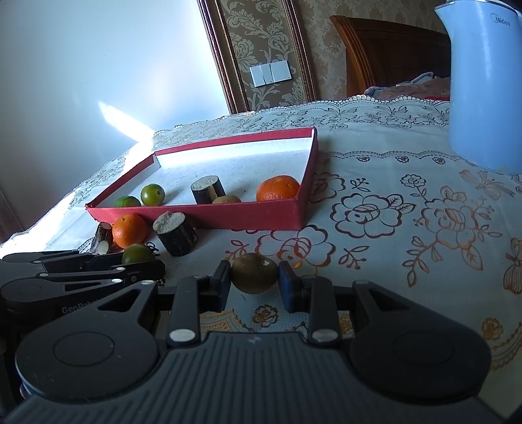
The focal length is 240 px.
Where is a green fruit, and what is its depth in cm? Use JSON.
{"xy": [153, 195], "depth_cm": 30.5}
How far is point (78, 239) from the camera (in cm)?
30.6
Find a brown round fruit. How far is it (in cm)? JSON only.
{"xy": [253, 273], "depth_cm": 13.0}
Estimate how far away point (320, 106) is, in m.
0.55
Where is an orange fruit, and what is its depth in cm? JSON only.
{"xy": [278, 187], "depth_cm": 22.1}
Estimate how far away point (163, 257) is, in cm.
22.9
